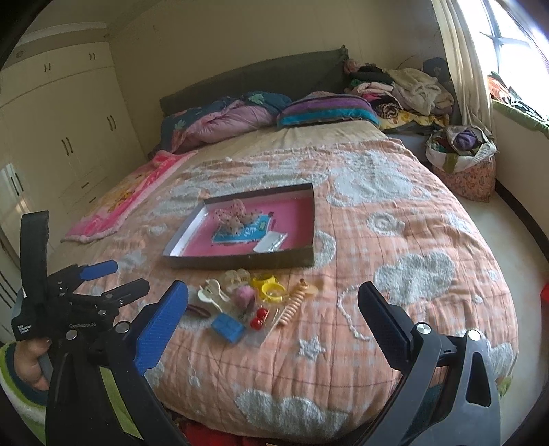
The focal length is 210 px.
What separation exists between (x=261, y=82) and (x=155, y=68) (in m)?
1.524

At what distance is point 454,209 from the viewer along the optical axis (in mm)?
332

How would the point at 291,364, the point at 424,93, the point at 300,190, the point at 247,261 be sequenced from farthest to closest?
the point at 424,93, the point at 300,190, the point at 247,261, the point at 291,364

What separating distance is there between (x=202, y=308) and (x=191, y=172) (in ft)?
2.354

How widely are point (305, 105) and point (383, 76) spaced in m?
0.932

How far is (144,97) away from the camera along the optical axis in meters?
2.072

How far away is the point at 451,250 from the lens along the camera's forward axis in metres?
0.271

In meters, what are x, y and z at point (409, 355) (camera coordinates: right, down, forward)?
(0.052, 0.050, 0.056)

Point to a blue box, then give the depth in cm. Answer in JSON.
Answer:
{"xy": [227, 328], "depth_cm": 26.3}

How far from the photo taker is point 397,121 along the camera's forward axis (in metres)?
1.267

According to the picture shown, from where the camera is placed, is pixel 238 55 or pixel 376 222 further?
pixel 238 55

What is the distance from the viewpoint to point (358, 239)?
13.87 inches

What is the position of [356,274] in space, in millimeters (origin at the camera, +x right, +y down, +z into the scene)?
(129, 77, 301)

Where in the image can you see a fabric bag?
[463,161]

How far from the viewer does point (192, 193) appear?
689 mm

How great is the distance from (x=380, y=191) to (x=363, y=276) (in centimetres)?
25.8

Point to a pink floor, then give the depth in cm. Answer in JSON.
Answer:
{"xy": [295, 209], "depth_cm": 47.6}

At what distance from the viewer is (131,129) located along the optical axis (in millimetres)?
2333

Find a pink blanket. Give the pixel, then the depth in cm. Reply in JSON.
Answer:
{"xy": [130, 196], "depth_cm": 85.8}

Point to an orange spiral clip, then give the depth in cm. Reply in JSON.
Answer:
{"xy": [293, 305], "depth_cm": 28.2}

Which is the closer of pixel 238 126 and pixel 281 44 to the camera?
pixel 238 126

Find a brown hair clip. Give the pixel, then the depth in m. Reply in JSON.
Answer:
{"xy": [199, 311], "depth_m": 0.298}

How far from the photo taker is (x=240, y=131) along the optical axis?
4.537ft
